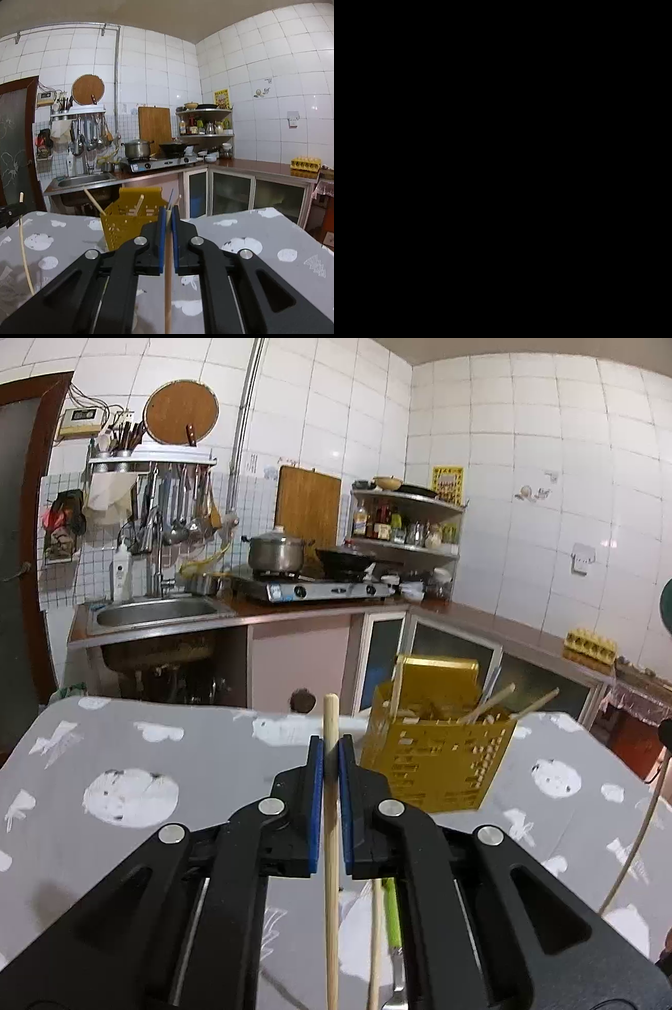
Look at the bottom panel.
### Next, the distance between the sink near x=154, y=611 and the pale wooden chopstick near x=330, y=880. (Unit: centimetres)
116.9

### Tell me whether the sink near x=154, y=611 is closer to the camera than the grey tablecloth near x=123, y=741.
no

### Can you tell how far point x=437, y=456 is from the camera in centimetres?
180.9

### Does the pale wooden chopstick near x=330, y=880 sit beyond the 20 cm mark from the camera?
no

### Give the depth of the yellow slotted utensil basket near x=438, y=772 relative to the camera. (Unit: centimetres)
31.9

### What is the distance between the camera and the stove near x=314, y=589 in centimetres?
128.2

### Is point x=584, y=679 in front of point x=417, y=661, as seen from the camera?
no

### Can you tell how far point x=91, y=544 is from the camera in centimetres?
99.1

